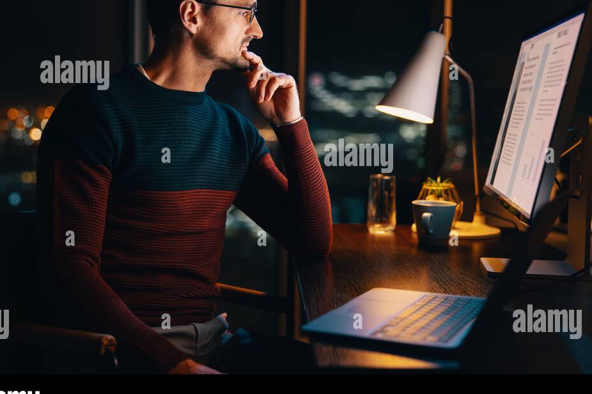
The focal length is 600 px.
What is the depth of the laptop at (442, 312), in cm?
84.5
